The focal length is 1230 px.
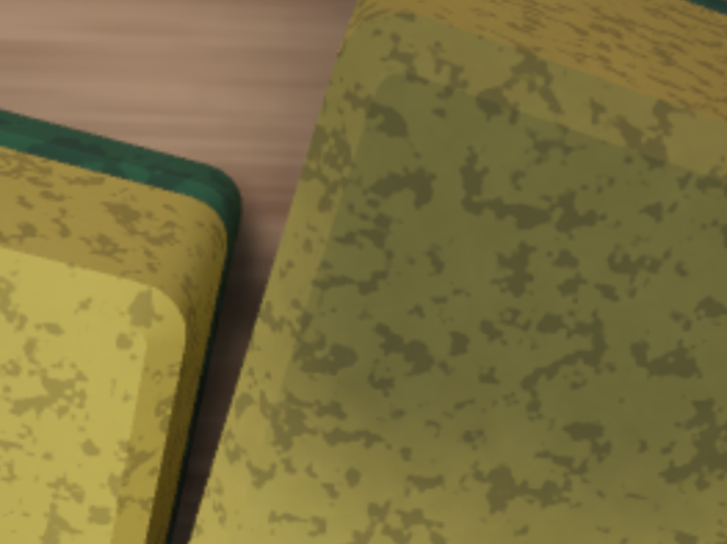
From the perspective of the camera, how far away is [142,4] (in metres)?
0.093

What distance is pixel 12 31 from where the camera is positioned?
0.310ft

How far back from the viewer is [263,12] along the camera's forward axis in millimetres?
92

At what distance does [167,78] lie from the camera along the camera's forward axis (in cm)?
9.5

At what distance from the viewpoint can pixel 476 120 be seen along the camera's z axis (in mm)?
53

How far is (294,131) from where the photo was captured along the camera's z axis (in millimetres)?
96

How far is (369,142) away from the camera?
0.054 metres

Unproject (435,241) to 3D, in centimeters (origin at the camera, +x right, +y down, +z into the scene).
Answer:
(0.3, -0.1, 5.5)

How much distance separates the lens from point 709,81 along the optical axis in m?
0.061

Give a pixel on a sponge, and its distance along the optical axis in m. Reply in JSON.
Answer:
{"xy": [670, 473], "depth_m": 0.059}
